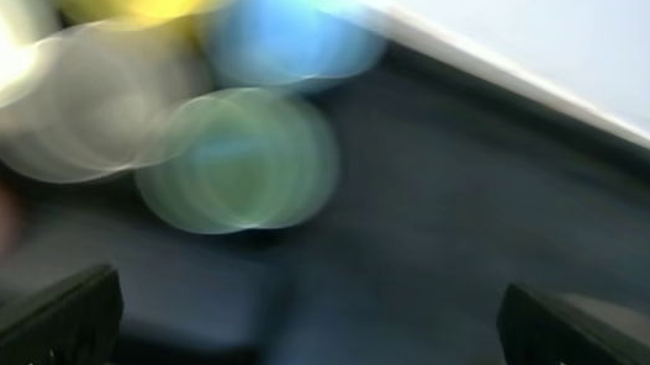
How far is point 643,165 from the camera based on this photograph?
47.5 centimetres

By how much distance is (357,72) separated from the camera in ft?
1.172

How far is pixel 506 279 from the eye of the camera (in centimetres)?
39.3

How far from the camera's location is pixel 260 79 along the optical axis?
0.256m

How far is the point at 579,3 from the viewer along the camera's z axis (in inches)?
12.46

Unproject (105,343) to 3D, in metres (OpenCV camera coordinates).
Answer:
(-0.054, 0.040, 0.095)

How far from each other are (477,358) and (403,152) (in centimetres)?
19.1

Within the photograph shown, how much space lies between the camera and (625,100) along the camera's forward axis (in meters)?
0.392

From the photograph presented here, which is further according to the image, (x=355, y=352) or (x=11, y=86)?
(x=355, y=352)

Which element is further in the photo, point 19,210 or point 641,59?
point 641,59

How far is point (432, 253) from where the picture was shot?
0.362 metres

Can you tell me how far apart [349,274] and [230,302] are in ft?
0.321

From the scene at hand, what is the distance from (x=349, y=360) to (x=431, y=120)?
0.740 ft

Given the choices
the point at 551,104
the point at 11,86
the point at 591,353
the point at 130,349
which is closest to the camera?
the point at 591,353

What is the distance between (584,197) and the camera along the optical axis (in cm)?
46.3

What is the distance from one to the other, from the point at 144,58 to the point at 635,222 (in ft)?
1.802

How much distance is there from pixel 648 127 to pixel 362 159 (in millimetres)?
306

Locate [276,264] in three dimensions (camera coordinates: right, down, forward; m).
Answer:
(-0.037, 0.061, 0.300)

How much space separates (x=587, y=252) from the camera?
450 millimetres

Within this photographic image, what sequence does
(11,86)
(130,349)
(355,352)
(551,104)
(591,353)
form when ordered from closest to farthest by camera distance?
(591,353), (11,86), (130,349), (355,352), (551,104)

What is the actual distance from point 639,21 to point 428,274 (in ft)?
0.835

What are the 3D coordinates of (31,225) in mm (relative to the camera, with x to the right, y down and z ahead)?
(-189, 28, 241)

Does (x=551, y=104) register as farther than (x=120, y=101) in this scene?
Yes
